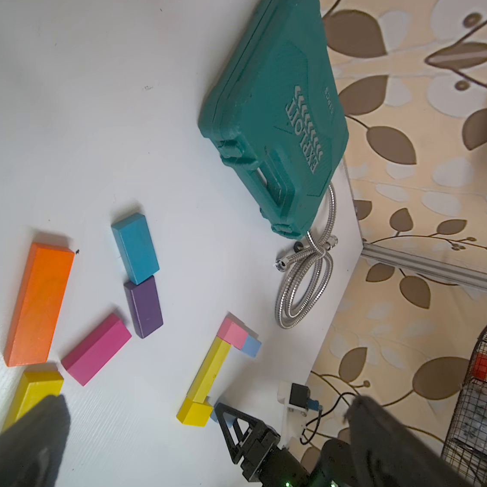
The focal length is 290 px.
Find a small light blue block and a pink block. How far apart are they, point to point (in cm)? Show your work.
Small light blue block: at (130, 230), depth ≈ 26.6 cm
Pink block: at (93, 353), depth ≈ 26.9 cm
Gap in the image plane ≈ 11.2 cm
Depth gap = 26.9 − 26.6 = 0.3 cm
Straight-line distance = √(gap in the image plane² + depth gap²) = √(11.2² + 0.3²) = 11.2 cm
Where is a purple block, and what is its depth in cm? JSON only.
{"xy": [142, 293], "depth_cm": 29.5}
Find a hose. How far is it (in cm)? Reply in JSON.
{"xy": [294, 265], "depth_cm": 53.2}
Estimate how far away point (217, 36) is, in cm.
29.7
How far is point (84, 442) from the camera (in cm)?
30.2
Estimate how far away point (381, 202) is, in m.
0.713
